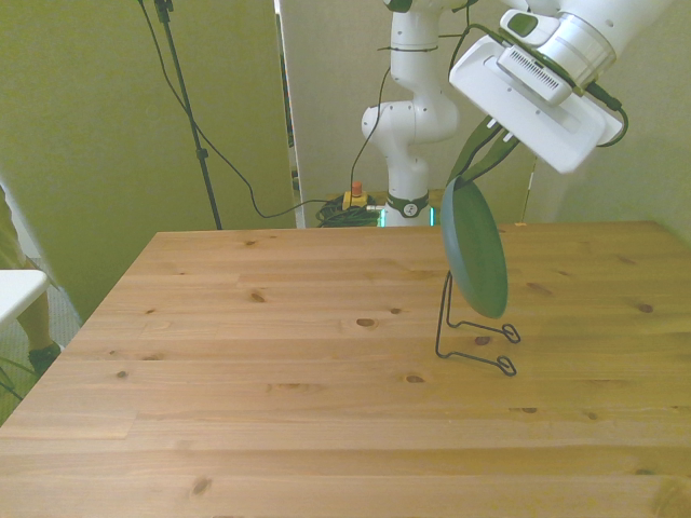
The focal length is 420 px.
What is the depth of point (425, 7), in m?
0.842
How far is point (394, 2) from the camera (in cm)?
82.2
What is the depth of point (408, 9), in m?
0.843
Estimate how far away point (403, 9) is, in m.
0.838
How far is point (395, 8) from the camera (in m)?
0.835
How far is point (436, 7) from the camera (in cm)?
84.8
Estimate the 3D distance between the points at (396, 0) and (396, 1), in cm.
0.2
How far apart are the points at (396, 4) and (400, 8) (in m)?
0.012
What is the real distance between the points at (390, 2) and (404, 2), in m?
0.028
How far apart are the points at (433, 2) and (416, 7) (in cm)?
3.4
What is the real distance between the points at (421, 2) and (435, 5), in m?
0.035
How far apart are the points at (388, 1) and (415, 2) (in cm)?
5.2
